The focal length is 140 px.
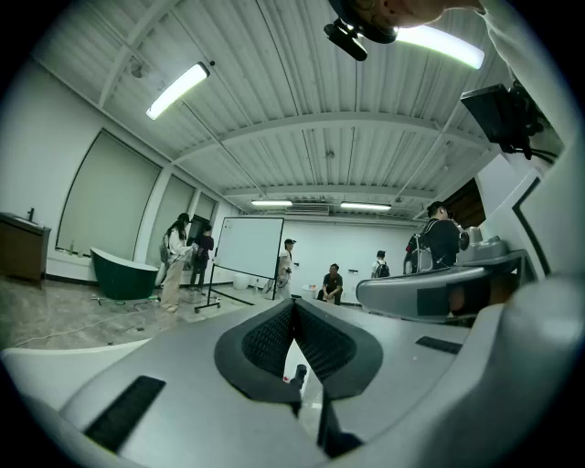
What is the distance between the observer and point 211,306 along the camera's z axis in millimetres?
2908

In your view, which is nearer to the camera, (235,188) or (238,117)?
(238,117)

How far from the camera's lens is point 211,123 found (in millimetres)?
2501

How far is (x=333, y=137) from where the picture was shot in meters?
2.848

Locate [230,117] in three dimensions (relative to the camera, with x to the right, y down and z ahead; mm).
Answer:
(-1452, -2605, 2417)

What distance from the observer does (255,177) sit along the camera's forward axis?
4.625 metres

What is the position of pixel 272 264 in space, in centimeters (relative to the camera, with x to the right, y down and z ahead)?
(-46.9, 68.3, 285.0)

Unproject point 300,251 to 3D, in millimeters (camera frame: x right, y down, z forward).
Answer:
(238, 887, 6224)

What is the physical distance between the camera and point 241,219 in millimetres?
3408

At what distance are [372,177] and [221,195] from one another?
5779 millimetres

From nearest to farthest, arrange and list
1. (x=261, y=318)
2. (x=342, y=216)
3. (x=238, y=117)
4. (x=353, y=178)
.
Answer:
(x=261, y=318)
(x=238, y=117)
(x=353, y=178)
(x=342, y=216)

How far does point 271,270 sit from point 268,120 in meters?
3.325

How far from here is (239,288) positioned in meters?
4.817

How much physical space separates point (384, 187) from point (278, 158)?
3738mm

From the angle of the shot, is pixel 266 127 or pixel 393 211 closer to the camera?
pixel 266 127

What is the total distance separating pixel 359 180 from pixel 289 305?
16.574 feet

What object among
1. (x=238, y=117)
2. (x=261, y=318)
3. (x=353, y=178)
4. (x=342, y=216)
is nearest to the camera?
(x=261, y=318)

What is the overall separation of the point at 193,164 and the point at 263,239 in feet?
12.201

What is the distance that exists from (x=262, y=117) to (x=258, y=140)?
0.642m

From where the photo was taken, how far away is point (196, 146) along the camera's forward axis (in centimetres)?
305.8

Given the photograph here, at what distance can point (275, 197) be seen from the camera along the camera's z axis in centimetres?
553.5

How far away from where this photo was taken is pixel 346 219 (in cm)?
596.7

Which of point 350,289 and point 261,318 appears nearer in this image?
point 261,318
